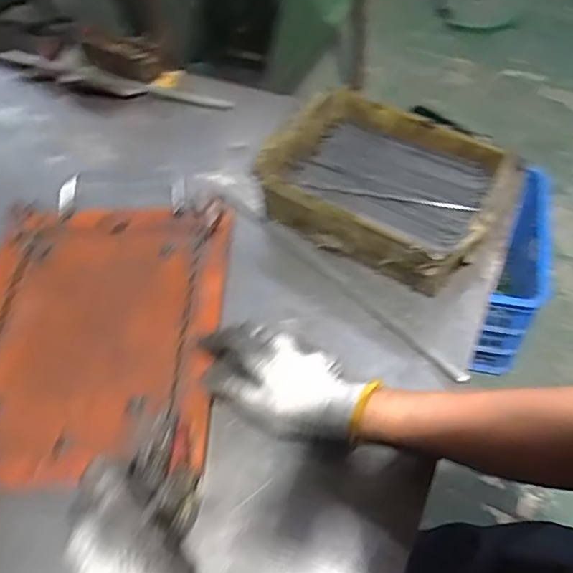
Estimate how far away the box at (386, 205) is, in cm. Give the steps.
Edge pixels: (266, 137), (488, 238)
Physical span ≈ 27.3 cm
Span in pixels = √((488 − 266)² + (238 − 137)²) = 244 px
Focal length ≈ 550 px
Depth = focal length × physical span ÷ span in pixels = 550 × 27.3 ÷ 244 = 61.5 cm
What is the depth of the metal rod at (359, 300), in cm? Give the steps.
Edge pixels: (259, 217), (466, 380)
Physical span ≈ 27.8 cm
Span in pixels = √((466 − 259)² + (380 − 217)²) = 263 px
Depth = focal length × physical span ÷ span in pixels = 550 × 27.8 ÷ 263 = 58.1 cm
